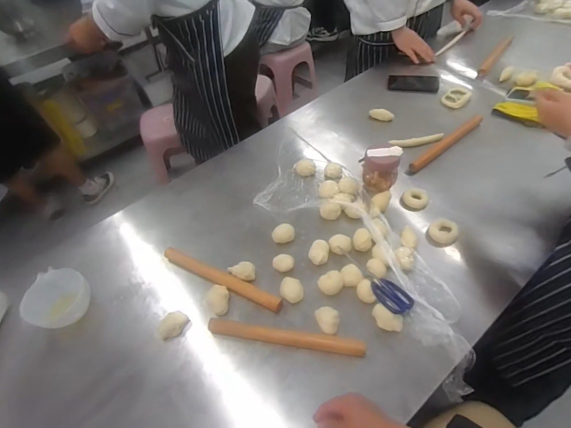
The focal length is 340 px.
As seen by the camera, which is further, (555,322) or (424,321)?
(555,322)

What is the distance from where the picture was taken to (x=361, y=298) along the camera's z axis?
0.67m

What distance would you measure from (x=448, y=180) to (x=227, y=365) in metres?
0.71

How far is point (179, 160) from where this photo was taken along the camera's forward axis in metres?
2.06

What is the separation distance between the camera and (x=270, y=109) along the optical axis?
1887mm

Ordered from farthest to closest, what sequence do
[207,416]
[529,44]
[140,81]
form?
[140,81] → [529,44] → [207,416]

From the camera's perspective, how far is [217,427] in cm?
56.8

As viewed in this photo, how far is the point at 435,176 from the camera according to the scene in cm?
92.0

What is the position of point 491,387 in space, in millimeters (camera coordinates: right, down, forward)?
(540, 456, 896)

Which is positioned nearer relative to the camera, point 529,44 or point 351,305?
point 351,305

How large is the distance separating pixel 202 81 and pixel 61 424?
97.4 centimetres

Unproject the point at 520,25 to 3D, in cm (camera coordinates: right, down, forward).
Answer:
(94.4, -75.7, 137.2)

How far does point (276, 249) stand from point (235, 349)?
9.31 inches

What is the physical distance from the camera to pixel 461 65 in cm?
130.1

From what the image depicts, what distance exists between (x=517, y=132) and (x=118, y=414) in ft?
3.81

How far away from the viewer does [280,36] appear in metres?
1.98

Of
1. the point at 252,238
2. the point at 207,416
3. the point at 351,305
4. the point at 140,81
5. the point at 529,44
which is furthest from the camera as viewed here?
the point at 140,81

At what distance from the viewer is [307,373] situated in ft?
2.02

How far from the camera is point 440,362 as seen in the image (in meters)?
0.59

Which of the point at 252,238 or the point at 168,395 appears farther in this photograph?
the point at 252,238

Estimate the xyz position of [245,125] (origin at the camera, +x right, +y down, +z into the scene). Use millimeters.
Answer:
(-151, -336, 1290)

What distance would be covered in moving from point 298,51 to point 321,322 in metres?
1.91

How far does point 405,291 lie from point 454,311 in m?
0.09
